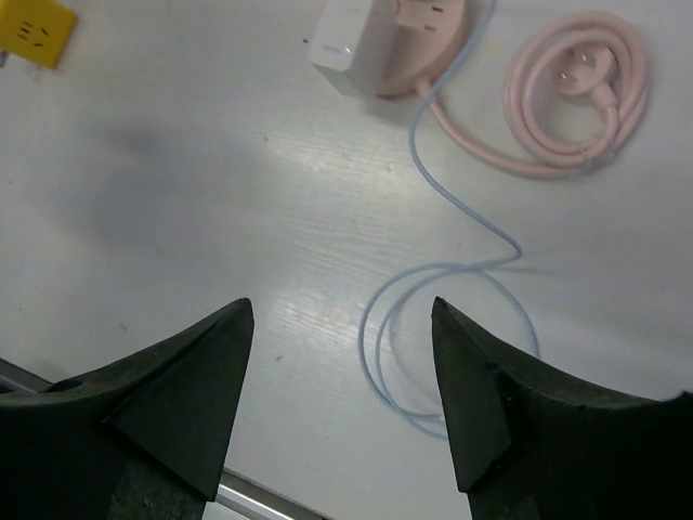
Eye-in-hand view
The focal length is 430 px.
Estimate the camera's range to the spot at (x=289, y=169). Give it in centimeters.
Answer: About 34.2 cm.
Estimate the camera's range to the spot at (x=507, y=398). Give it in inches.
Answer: About 2.9 in.
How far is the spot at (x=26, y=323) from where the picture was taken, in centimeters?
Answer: About 43.6 cm.
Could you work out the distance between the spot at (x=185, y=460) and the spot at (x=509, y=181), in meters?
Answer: About 0.264 m.
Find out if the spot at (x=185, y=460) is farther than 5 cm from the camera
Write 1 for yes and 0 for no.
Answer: 1
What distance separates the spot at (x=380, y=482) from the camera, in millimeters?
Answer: About 322 mm.
